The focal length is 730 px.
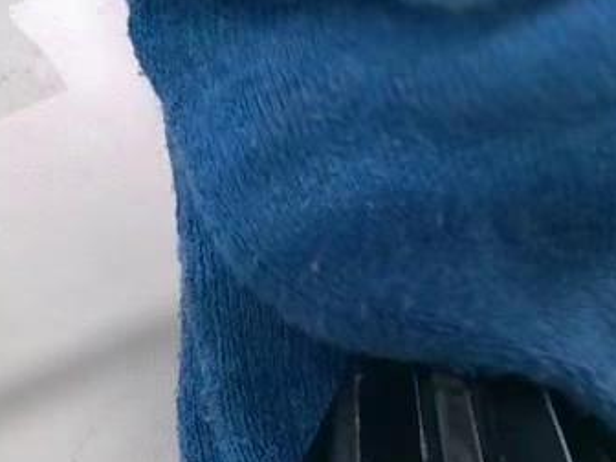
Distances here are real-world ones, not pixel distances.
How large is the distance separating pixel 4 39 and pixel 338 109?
99mm

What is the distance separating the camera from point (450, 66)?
78 millimetres

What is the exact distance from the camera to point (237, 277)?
0.079 m

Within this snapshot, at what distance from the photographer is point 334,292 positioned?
0.073 metres

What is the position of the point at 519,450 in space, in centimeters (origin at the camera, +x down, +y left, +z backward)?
(1.9, -1.9, -6.2)

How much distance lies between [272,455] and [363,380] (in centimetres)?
2.0

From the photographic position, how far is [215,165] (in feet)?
0.264

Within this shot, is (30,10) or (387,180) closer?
(387,180)

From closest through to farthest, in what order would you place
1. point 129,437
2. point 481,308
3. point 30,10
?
point 481,308, point 129,437, point 30,10

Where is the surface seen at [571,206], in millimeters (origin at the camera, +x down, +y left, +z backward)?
(-3, -28, -76)

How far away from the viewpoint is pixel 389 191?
7.4cm

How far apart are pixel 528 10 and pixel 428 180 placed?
0.023 meters

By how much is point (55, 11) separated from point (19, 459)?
9.1 centimetres

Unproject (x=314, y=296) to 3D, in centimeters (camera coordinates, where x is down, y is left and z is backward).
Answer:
(0.7, -0.1, -7.4)

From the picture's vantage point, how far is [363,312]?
7.2cm

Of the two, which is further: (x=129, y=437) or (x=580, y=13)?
(x=129, y=437)

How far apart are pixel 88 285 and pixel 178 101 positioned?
0.047m

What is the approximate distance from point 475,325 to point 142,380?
0.061 meters

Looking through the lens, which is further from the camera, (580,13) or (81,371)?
(81,371)

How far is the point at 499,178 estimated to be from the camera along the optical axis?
0.076 metres

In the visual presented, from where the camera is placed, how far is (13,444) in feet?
0.361

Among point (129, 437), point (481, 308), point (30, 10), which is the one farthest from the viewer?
point (30, 10)

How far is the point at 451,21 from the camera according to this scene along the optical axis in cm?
8.0
